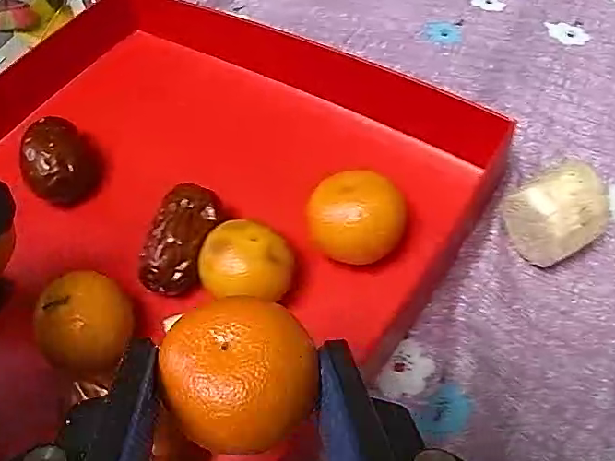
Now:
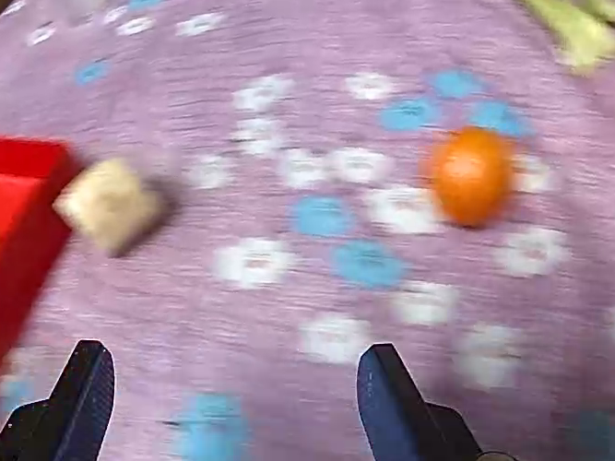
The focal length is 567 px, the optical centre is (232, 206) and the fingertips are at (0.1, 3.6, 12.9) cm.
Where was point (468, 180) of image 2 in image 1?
out of view
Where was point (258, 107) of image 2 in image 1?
out of view
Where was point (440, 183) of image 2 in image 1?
out of view
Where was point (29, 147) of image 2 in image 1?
[467, 109]
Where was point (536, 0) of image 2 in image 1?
out of view
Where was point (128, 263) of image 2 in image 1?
[554, 278]
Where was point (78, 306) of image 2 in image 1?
[499, 312]
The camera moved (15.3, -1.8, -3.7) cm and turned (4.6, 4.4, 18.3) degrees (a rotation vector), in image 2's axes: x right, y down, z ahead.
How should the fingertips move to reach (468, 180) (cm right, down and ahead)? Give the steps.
Match in image 1: out of view, so can't triangulate
Depth: about 16.3 cm
Right of the camera: about 7.2 cm
Down from the camera: about -0.8 cm
Offset = (right, down, depth) - fingertips = (7.2, -0.8, 16.3) - (0.1, 3.6, 12.9) = (7.1, -4.4, 3.4) cm
Between the fingers? no
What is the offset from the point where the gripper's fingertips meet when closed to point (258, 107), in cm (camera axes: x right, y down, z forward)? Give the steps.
Match in image 1: out of view, so can't triangulate
Depth: about 26.0 cm
Right of the camera = (x - centre x) * depth / focal length = (258 - 232) * 26.0 / 567 = 1.2 cm
Down from the camera = (y - centre y) * depth / focal length = (107 - 206) * 26.0 / 567 = -4.5 cm
Offset = (right, down, depth) - fingertips = (1.2, -4.5, 26.0) - (0.1, 3.6, 12.9) = (1.1, -8.1, 13.1) cm
Between the fingers? no
